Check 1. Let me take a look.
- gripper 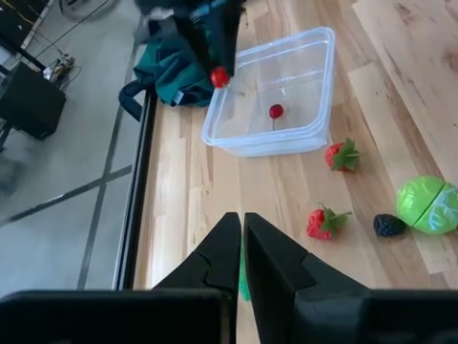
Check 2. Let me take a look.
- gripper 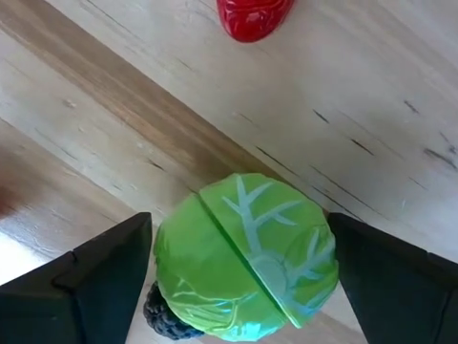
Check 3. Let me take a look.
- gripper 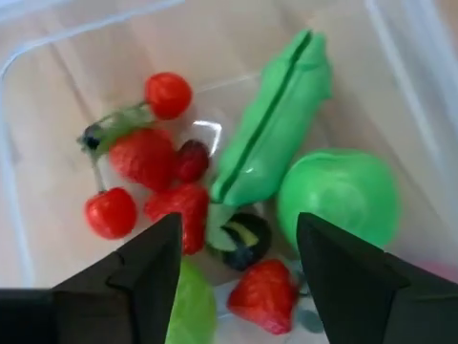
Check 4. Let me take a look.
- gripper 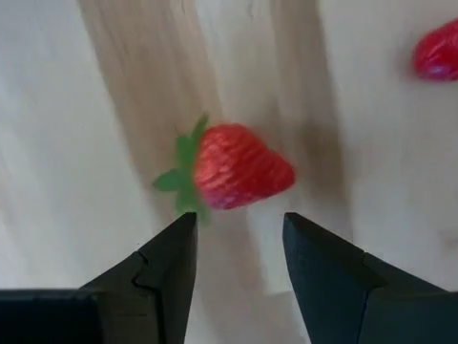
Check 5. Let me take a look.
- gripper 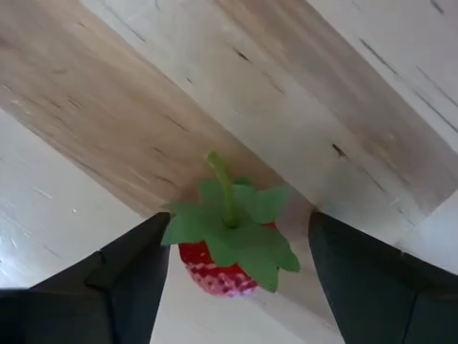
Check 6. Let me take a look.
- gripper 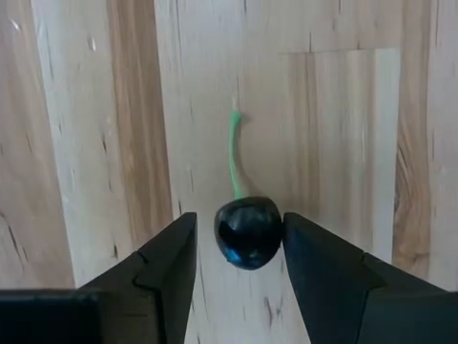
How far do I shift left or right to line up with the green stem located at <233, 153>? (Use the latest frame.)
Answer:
Left 0.4 cm.
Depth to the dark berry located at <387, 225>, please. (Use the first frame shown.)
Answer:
28.8 cm.
